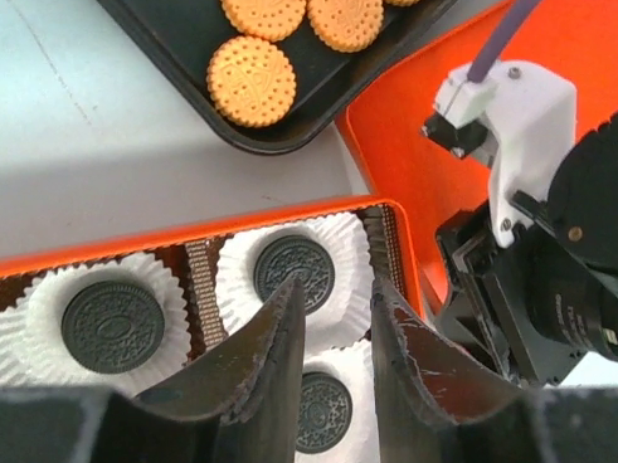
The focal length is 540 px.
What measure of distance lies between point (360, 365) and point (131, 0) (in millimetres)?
237

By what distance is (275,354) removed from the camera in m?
0.094

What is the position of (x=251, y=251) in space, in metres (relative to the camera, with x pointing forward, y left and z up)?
(0.288, 0.030, -0.010)

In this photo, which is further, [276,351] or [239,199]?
[239,199]

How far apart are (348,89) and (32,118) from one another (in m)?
0.164

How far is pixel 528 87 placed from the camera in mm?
223

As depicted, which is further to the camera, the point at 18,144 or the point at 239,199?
the point at 239,199

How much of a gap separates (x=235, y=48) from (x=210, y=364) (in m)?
0.234

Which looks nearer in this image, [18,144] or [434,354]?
[434,354]

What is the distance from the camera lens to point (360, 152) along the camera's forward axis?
1.071ft

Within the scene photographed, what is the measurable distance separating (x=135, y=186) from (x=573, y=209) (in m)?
0.214

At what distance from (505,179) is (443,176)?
136mm

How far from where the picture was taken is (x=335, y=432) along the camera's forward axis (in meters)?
0.317

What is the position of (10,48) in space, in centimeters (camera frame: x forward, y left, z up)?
(26.4, 14.1, 8.7)

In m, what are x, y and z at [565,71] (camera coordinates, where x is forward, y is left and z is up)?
(0.389, -0.192, 0.120)

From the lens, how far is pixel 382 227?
0.300 m

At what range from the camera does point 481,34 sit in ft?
1.159

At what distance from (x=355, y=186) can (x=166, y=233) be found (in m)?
0.119

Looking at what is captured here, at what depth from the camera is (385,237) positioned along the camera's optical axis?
0.985ft

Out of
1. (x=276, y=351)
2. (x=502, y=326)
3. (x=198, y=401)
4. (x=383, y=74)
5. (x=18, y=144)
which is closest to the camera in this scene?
(x=198, y=401)

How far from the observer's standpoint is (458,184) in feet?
1.178

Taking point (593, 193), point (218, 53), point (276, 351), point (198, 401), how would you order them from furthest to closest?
point (218, 53)
point (593, 193)
point (276, 351)
point (198, 401)

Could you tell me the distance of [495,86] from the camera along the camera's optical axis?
0.223 metres
